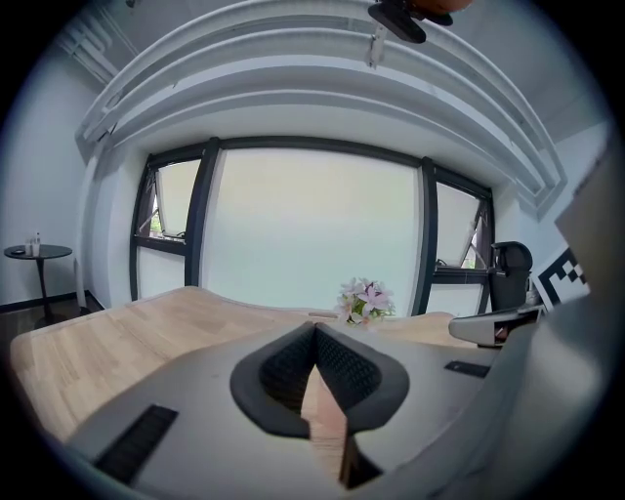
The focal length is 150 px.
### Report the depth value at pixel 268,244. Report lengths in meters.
0.943 m

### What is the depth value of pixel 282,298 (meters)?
0.940 m

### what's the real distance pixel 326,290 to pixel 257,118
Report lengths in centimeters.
119.4 cm

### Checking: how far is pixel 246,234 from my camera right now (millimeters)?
947 mm

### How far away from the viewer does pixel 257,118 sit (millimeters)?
714 mm

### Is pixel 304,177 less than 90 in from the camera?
yes

